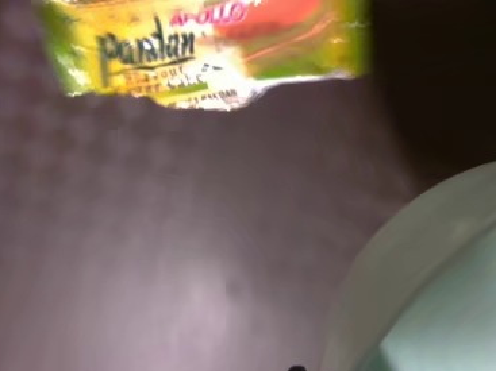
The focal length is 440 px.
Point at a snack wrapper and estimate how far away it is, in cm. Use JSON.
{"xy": [184, 53], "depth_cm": 18.5}
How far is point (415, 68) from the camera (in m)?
0.198
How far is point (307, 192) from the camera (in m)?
0.210
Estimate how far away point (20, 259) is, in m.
0.213
